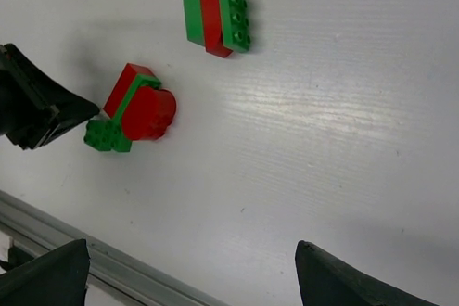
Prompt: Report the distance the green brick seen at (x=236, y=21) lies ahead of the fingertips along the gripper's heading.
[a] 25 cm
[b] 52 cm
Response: a

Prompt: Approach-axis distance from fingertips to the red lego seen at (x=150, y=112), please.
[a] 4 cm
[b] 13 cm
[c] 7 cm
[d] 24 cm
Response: d

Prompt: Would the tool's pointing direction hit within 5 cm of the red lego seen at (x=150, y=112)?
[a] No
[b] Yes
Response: a

